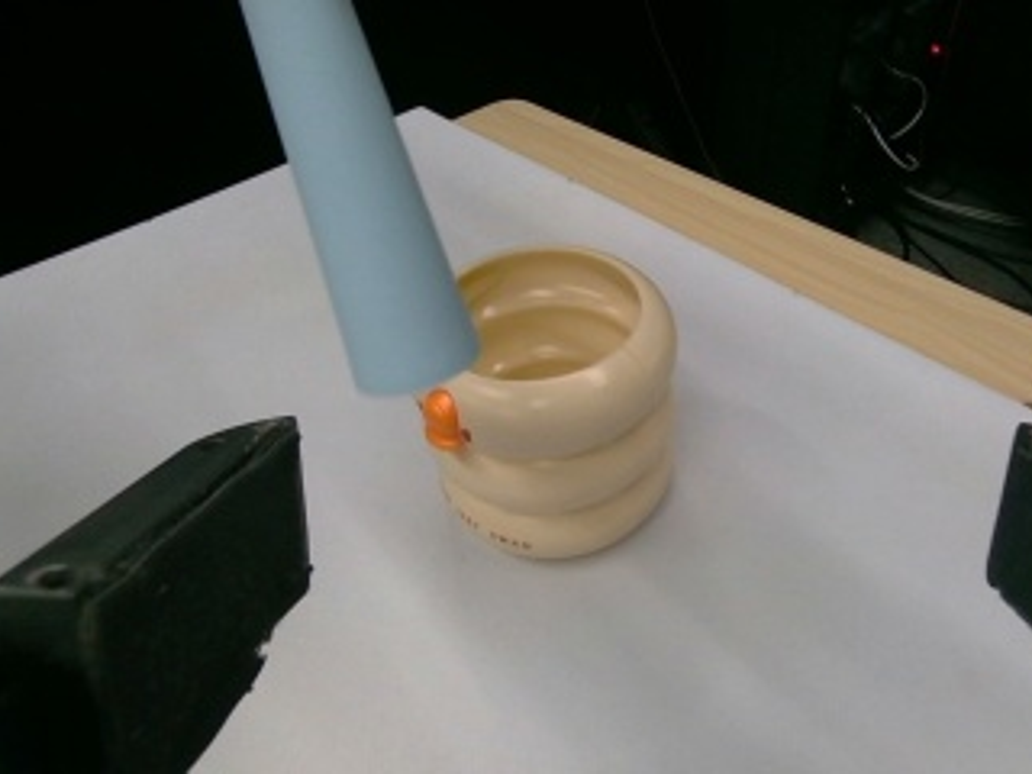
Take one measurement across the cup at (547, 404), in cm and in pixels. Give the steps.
True size ≈ 12.6 cm
Endpoints: (542, 559), (552, 250)
Size in the image = √((552 - 542)² + (559 - 250)²) = 309 px
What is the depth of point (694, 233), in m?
0.493
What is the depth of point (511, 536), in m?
0.279
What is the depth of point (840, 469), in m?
0.319
